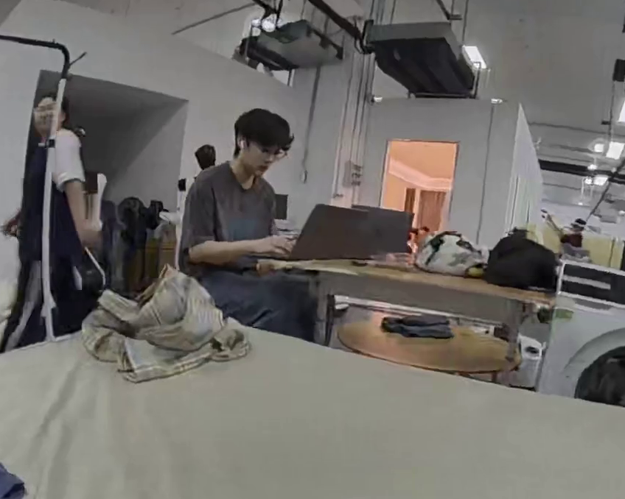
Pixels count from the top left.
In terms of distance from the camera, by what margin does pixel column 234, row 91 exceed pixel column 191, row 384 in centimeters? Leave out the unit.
482

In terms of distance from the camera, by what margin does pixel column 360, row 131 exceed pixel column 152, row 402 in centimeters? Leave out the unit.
595

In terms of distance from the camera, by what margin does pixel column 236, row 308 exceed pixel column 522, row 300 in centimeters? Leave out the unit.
51

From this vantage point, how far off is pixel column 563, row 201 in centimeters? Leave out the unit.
681

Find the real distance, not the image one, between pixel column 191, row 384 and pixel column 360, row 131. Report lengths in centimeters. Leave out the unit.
628

